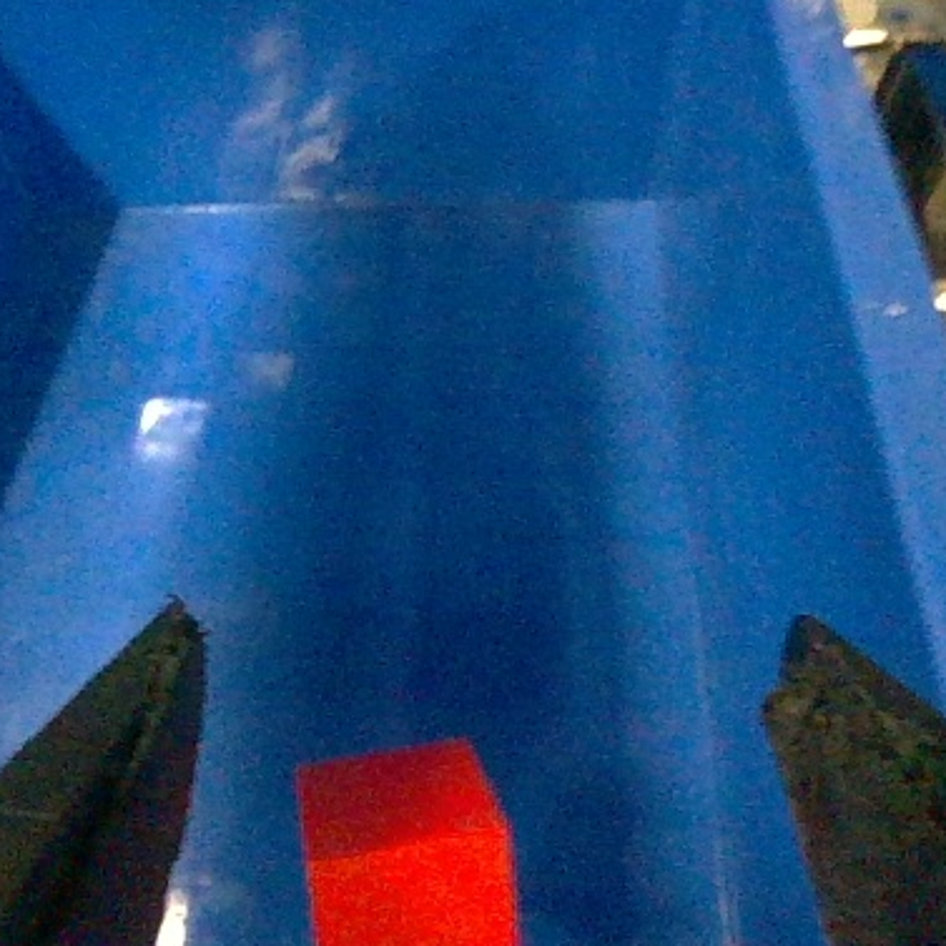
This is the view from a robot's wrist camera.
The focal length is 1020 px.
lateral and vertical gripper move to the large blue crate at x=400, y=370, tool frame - 1.4 centimetres to the left, 12.1 centimetres down
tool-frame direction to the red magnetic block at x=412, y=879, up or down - down
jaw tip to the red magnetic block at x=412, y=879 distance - 8.9 centimetres
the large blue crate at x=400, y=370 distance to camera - 42.0 centimetres
